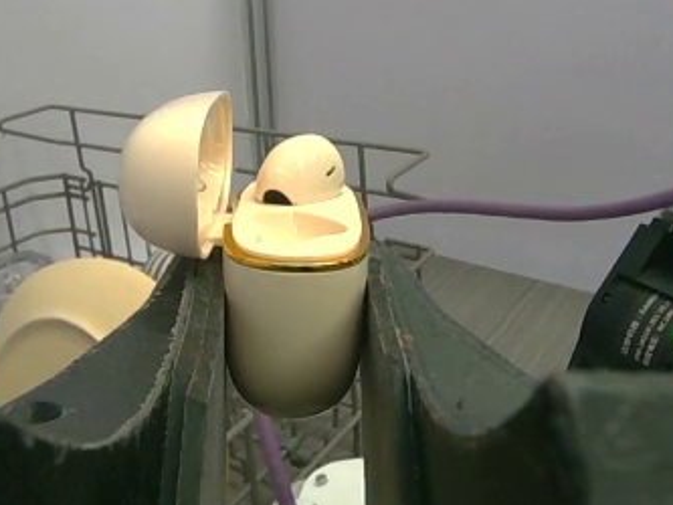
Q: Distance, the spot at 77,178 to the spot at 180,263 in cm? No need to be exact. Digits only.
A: 73
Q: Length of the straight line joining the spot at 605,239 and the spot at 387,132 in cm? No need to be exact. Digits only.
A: 30
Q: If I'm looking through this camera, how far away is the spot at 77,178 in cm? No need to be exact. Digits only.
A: 81
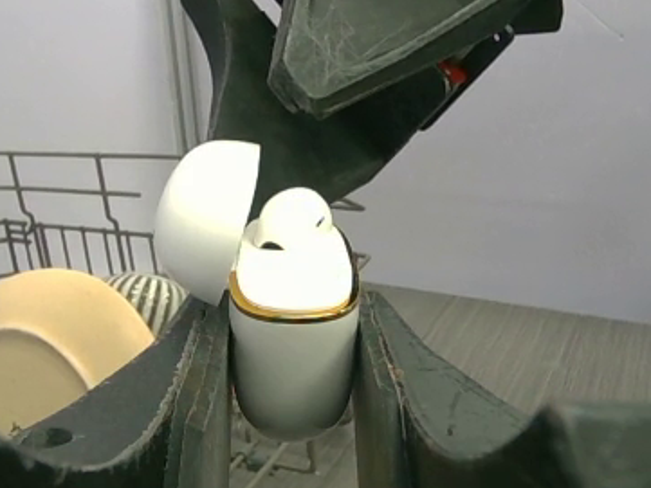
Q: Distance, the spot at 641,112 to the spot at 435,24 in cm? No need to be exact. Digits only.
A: 68
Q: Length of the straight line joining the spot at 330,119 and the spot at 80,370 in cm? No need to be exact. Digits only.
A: 22
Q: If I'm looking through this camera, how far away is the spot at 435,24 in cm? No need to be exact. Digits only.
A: 17
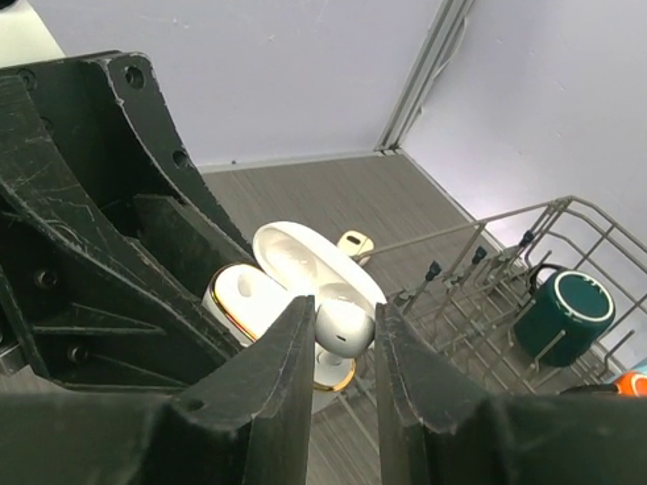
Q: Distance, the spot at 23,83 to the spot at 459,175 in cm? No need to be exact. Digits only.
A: 80
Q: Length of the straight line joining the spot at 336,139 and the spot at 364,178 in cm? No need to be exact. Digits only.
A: 13
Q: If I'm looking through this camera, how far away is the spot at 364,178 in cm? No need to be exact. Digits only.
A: 81
